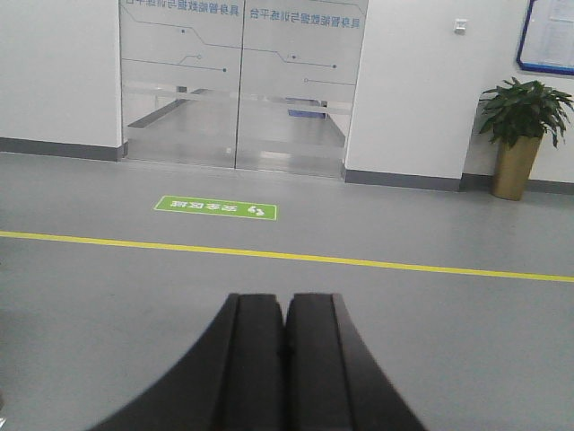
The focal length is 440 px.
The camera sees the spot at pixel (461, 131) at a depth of 3565 mm.
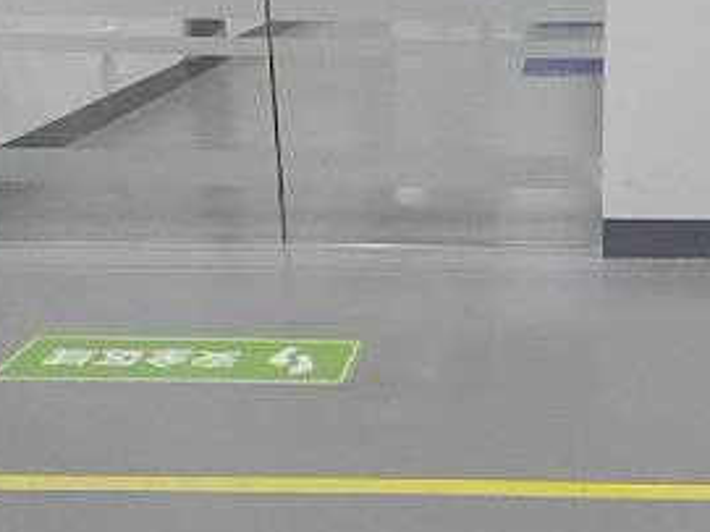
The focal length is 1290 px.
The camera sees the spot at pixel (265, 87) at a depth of 3718 mm.
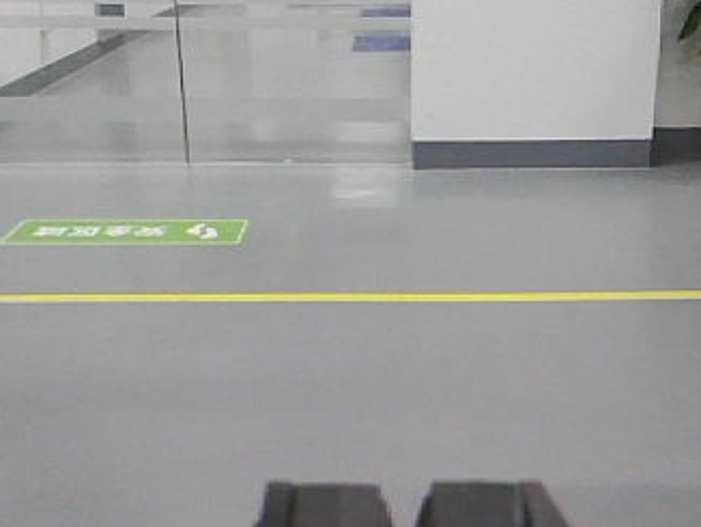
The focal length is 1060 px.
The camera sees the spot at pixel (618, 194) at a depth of 3751 mm.
